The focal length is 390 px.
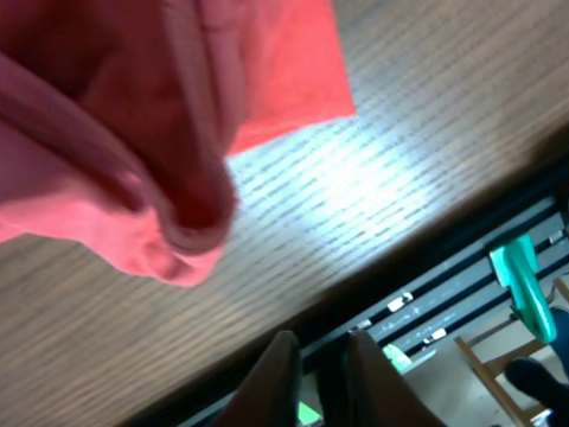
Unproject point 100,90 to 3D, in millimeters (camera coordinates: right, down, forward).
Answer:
(-50, -34, 111)

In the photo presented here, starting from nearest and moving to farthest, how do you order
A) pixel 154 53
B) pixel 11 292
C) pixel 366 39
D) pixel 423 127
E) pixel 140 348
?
pixel 154 53 → pixel 366 39 → pixel 423 127 → pixel 11 292 → pixel 140 348

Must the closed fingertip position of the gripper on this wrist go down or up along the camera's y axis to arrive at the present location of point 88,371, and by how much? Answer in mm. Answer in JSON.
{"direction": "down", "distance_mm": 55}

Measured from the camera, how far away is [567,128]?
17.9cm

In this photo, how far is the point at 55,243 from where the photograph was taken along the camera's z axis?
0.607 feet

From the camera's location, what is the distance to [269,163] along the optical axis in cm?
17.5

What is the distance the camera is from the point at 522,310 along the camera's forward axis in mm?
206

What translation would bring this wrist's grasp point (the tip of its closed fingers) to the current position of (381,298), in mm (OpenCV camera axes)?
(43, 11, 106)

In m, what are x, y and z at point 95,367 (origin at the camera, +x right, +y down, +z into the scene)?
(-0.106, 0.086, 0.227)

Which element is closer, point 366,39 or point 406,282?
point 366,39

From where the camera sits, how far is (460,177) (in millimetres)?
188

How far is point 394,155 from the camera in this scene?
179 millimetres

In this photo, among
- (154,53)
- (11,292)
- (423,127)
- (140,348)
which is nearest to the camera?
(154,53)

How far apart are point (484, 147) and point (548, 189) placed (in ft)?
0.132

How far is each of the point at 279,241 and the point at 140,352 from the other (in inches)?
4.14

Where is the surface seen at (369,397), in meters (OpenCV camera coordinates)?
(0.014, 0.030, 0.060)

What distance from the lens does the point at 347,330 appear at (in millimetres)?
209

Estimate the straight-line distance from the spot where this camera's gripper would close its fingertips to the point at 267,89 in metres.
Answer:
0.101

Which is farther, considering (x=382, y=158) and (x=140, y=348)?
(x=140, y=348)

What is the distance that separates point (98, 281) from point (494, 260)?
0.198 meters

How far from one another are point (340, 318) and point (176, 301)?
8.9 centimetres

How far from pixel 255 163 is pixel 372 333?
11.5cm

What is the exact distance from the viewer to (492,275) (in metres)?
0.201

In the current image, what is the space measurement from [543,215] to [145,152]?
7.27 inches

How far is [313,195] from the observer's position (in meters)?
0.186

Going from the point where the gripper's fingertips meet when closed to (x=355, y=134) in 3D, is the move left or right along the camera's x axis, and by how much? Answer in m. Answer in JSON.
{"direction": "right", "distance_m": 0.023}

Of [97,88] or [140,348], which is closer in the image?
[97,88]
